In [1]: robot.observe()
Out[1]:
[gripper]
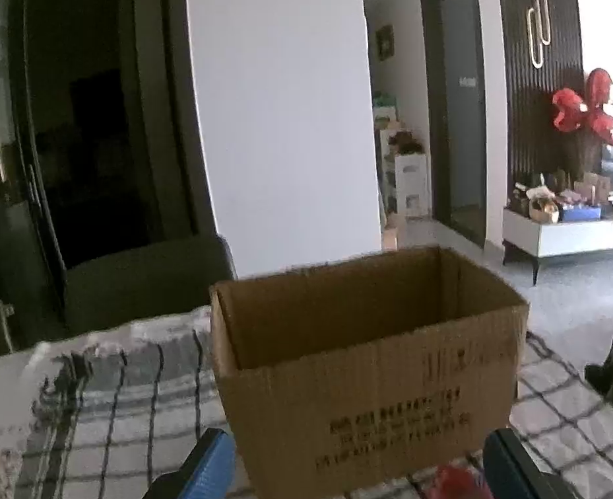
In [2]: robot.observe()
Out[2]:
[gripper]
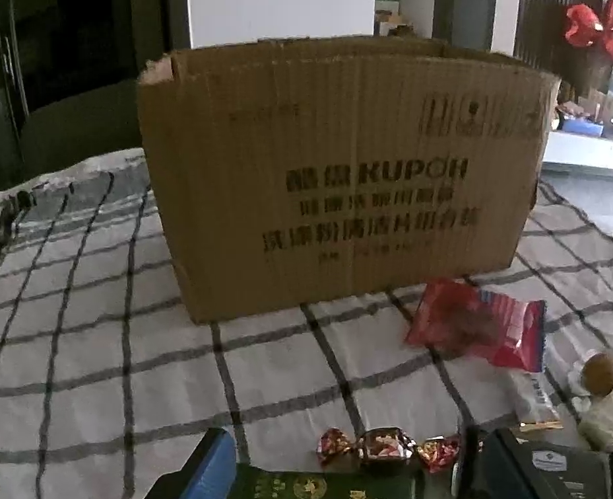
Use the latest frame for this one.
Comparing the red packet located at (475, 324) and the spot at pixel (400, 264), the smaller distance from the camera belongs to the red packet located at (475, 324).
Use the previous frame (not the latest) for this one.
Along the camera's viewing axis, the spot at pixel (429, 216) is 12.0 feet out.
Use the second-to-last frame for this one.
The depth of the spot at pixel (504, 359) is 0.9 feet.
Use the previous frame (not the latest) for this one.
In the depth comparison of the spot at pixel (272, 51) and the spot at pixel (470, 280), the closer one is the spot at pixel (470, 280).
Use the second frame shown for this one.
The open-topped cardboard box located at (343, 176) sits 0.7 feet from the camera.
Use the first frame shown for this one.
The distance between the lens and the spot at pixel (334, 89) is 4.4 feet.
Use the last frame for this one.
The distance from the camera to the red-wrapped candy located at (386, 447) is 0.5 feet.
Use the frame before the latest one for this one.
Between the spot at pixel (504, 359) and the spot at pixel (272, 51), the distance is 4.2 feet.
